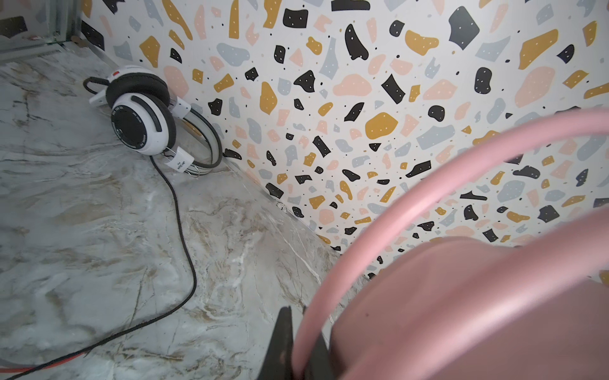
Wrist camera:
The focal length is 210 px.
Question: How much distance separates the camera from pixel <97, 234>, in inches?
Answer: Looks like 12.2 inches.

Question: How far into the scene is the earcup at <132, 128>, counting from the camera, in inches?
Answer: I'd say 14.0 inches.

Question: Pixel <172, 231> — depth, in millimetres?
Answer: 384 millimetres from the camera.

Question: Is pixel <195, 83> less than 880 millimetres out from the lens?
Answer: yes

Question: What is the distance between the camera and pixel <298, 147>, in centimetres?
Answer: Close to 53.5 centimetres.

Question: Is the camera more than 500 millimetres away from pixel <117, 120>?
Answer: no

